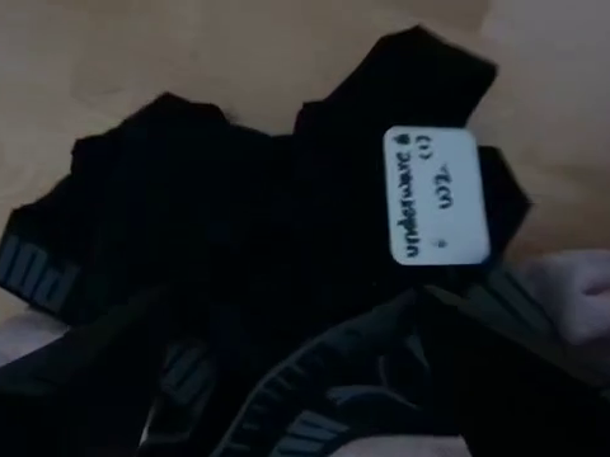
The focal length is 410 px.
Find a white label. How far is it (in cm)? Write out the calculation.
Pixel: (435, 197)
Edge pixels: (430, 127), (440, 264)
Size in pixels = √((440 − 430)² + (264 − 127)²) = 137 px
Physical size ≈ 4.9 cm
Distance from the camera = focal length × physical size ÷ size in pixels = 410 × 4.9 ÷ 137 = 14.7 cm
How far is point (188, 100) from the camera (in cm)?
19.4
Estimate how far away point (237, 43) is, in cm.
18.8
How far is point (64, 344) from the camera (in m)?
0.07
